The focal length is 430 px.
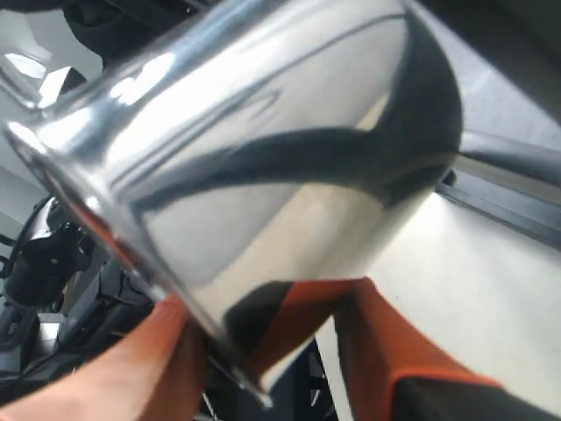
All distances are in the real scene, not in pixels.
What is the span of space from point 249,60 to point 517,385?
0.27 m

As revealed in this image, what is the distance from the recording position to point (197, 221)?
0.08m

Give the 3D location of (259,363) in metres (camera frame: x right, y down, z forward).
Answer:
(-0.004, 0.036, 0.091)

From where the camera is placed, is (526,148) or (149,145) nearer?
(149,145)

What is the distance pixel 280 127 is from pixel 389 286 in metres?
0.32

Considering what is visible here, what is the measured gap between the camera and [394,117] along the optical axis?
0.296 ft

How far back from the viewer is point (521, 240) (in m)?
0.29

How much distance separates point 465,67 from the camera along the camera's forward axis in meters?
0.15

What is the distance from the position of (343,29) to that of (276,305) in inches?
2.24

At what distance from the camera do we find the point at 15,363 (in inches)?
20.21

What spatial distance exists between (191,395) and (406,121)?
76mm

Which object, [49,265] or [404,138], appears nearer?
[404,138]

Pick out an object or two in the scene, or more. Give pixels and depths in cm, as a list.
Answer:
- mug (263, 149): 8.0 cm

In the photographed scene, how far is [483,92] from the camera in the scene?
0.13 m

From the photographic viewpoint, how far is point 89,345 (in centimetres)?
53.2

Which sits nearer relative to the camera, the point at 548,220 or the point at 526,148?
the point at 526,148

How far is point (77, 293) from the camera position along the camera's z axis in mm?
526

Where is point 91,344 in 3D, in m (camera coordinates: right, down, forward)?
(-0.229, 0.185, 0.531)
